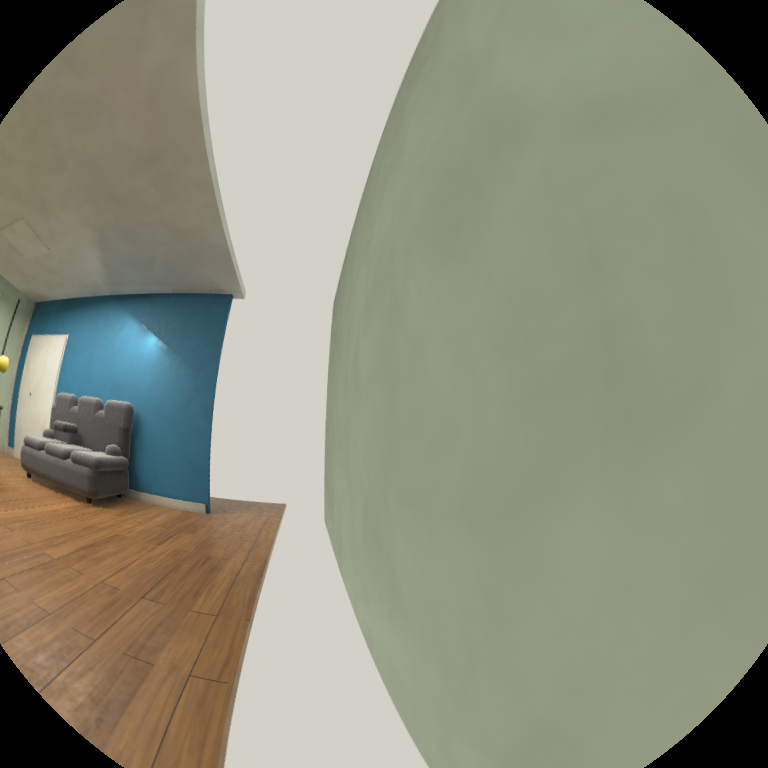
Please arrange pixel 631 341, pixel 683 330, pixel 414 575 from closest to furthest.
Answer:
pixel 683 330
pixel 631 341
pixel 414 575

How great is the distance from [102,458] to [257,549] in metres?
1.898

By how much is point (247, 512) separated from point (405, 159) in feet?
11.718

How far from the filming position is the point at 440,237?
0.484 m

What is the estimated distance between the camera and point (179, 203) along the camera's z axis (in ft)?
5.115

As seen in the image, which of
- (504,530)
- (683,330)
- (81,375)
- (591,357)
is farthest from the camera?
(81,375)

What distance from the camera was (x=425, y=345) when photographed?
0.535 m

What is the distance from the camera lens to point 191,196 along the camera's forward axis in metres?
1.531

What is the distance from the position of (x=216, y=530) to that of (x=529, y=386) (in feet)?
9.067

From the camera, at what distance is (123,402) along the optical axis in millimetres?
2249

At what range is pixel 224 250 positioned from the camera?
7.484 ft

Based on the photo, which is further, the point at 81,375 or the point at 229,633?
the point at 81,375

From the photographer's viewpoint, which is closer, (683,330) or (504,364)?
(683,330)

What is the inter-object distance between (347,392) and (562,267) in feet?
4.543

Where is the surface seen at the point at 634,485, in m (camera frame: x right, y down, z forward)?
(0.179, 0.073, 0.133)

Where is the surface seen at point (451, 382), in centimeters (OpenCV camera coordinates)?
(10.5, -0.2, 42.6)

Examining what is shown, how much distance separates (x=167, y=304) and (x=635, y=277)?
416.2 cm

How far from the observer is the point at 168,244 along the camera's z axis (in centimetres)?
199.8

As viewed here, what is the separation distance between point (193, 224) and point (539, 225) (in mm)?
2803

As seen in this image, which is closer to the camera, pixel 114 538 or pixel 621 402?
pixel 621 402

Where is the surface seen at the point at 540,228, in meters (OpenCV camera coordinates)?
(0.169, -0.168, 0.236)

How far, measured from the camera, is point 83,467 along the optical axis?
4.961 feet

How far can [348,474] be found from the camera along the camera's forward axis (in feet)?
4.390
